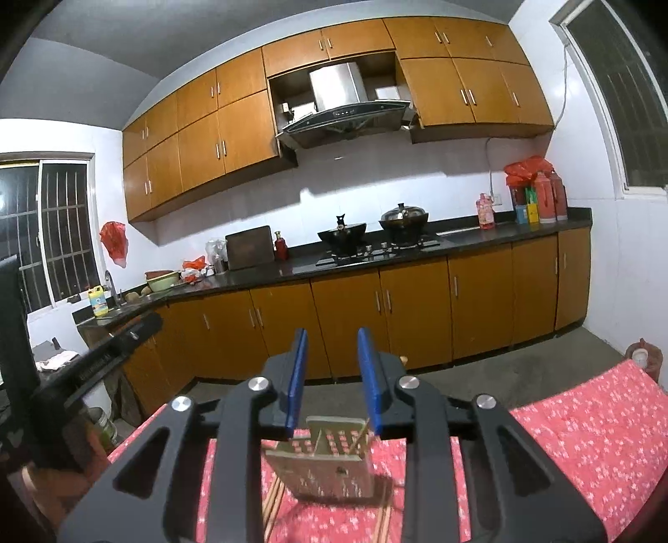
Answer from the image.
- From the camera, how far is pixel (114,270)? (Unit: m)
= 1.63
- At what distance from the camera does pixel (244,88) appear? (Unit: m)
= 1.41
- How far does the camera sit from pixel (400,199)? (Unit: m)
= 1.79
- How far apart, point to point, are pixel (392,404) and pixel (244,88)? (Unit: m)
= 2.01
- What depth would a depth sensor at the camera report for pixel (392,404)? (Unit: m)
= 0.07
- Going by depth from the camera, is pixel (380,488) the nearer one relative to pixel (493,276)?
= Yes
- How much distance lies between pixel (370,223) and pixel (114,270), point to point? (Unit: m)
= 2.23
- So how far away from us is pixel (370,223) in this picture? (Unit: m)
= 1.87
